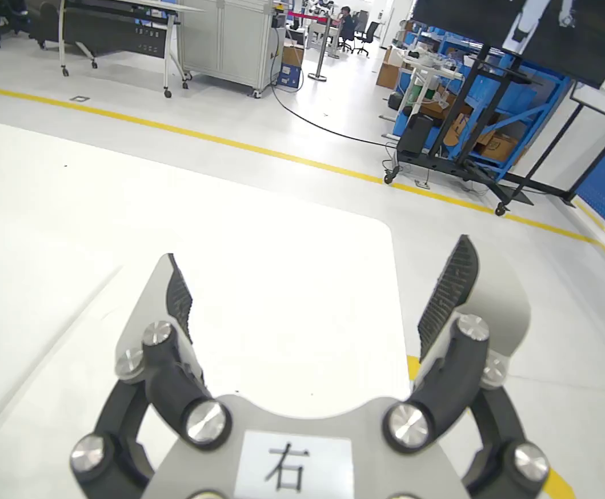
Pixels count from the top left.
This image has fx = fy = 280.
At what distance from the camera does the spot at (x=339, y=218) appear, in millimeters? 490 millimeters
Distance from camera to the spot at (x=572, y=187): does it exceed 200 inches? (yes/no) no
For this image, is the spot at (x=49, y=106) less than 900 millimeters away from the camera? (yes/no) no
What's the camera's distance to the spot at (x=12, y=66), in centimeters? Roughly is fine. 245 centimeters
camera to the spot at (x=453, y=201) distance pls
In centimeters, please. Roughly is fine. 217 centimeters
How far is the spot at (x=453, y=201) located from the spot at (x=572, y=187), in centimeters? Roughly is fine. 171 centimeters
